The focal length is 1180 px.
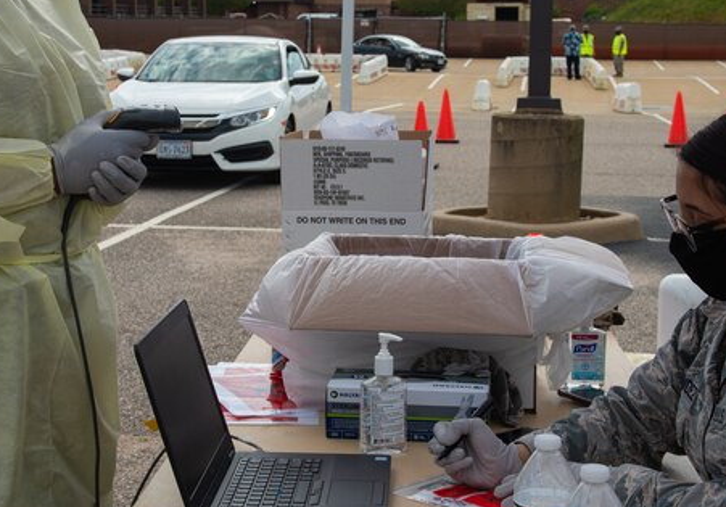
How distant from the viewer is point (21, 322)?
2.26 meters

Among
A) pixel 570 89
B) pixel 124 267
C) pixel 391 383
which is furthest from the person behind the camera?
pixel 570 89

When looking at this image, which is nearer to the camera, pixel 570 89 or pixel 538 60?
pixel 538 60

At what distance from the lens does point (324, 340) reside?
9.60 ft

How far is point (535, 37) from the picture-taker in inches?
357

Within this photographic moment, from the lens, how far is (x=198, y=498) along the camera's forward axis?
2268 mm

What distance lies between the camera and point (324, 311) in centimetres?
281

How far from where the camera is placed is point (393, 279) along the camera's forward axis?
2.79 meters

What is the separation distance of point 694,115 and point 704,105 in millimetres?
3179

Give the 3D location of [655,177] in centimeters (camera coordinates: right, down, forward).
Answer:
(337, -87, 1353)

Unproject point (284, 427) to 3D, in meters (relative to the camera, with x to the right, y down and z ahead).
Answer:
(-0.19, 0.42, 2.89)

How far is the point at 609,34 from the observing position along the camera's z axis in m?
49.5

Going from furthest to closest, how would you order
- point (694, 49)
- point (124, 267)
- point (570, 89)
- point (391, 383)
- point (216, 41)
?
point (694, 49)
point (570, 89)
point (216, 41)
point (124, 267)
point (391, 383)

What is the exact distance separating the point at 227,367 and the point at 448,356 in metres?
0.70

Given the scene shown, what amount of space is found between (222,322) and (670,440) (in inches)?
175

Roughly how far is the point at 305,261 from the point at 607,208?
8519mm

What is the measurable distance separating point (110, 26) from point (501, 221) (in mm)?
42562

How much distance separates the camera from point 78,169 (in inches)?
89.0

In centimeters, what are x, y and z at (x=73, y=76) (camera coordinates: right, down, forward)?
(-61, -37, 246)

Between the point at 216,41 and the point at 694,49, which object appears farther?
the point at 694,49

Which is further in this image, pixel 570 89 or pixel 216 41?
pixel 570 89

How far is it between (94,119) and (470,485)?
108 centimetres

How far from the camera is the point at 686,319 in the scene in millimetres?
2632
